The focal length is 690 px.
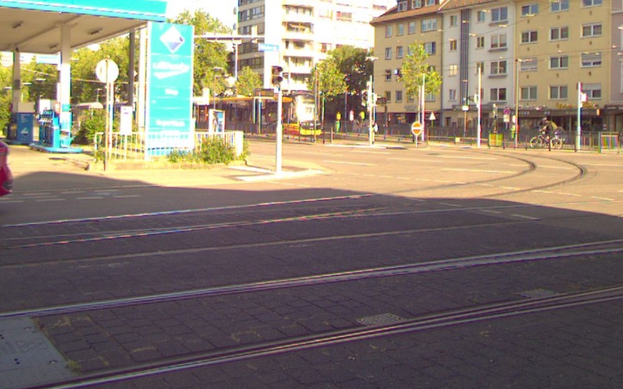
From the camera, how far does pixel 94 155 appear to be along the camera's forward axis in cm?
1755

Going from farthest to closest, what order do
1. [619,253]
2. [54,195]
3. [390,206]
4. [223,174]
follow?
[223,174], [54,195], [390,206], [619,253]

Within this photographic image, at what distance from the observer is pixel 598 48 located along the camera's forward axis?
65.0 metres

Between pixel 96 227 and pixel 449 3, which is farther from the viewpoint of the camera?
pixel 449 3

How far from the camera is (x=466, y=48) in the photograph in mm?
78062

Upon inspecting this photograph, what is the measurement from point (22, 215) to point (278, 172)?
924 cm

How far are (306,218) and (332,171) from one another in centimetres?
942

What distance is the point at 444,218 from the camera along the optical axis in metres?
9.60

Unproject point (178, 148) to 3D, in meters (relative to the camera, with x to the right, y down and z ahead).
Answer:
(-3.66, -1.21, 18.82)

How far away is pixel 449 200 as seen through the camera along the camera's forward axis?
38.3 ft

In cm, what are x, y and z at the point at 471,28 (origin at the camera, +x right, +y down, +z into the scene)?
(1777, -1789, 7726)

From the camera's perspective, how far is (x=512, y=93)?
241ft

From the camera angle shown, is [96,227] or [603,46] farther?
[603,46]

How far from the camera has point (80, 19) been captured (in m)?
25.0

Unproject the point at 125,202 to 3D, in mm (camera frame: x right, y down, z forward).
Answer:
(-2890, 129, 10683)

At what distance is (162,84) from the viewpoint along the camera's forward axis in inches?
765

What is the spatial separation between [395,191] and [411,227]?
4087 millimetres

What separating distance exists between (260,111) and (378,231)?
1889 inches

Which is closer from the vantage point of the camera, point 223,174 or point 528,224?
point 528,224

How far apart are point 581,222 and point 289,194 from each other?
462cm

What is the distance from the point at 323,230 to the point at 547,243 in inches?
98.7

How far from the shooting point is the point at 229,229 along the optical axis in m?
8.22

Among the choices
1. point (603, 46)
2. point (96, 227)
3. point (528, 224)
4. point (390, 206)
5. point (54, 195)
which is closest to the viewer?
point (96, 227)
